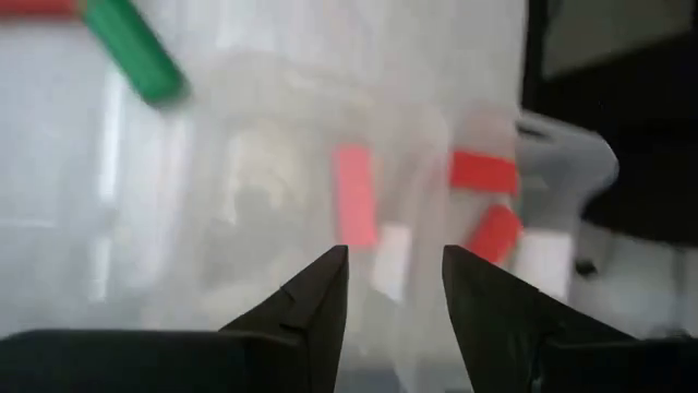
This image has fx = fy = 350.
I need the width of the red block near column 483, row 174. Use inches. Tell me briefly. About 1.2 in across.
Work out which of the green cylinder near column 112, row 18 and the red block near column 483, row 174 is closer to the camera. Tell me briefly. The green cylinder.
